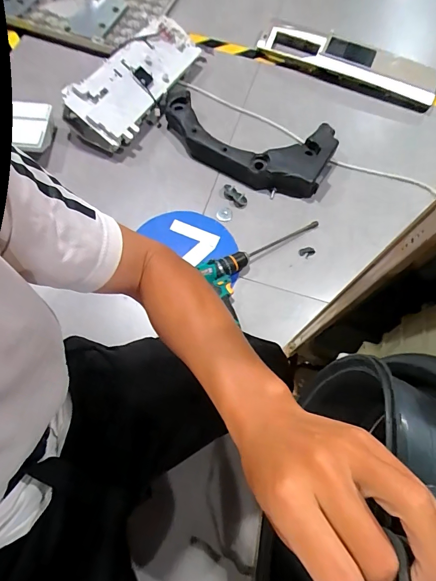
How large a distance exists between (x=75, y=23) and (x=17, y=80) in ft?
0.834

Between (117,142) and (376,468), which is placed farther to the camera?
(117,142)

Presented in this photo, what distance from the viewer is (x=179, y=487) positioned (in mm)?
774

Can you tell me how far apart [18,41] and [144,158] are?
1.894ft

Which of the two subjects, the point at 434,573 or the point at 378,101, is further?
the point at 378,101

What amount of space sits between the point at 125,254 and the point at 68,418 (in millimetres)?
273

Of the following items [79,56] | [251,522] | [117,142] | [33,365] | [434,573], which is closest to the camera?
[434,573]

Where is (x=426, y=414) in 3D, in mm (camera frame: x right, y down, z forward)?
(148, 88, 263)

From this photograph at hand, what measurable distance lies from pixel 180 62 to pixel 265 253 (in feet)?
2.040

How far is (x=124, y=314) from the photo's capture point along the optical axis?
896 mm

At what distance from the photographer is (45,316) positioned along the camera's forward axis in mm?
315

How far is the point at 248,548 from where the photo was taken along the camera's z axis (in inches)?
28.42

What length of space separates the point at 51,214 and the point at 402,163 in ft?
4.130

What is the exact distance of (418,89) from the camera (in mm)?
1105

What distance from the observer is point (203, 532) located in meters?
0.726

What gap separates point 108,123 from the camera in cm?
94.4

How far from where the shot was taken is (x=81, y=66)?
1.122 meters

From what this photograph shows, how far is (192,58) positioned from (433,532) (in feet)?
3.980

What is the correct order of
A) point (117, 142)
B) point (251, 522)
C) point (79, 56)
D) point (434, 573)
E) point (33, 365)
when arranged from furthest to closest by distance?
1. point (79, 56)
2. point (117, 142)
3. point (251, 522)
4. point (33, 365)
5. point (434, 573)

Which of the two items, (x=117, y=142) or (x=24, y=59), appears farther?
(x=24, y=59)

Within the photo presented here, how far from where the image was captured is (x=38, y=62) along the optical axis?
3.768 feet

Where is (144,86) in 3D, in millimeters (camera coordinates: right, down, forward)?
(-199, -556, 1007)

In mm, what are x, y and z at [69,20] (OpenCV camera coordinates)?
(-464, -842, 1154)
